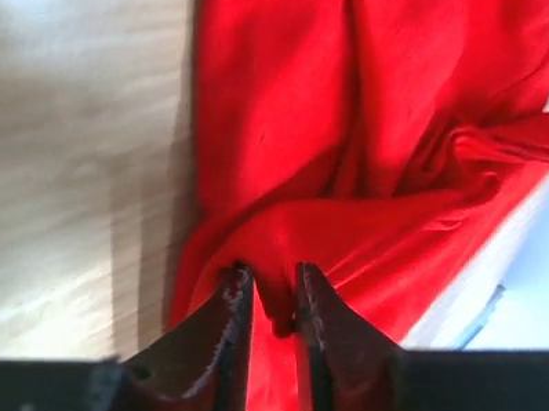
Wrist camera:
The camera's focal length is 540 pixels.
Prompt: Determine how far the end effector tips are from the red cloth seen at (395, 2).
Response: 8.6 centimeters

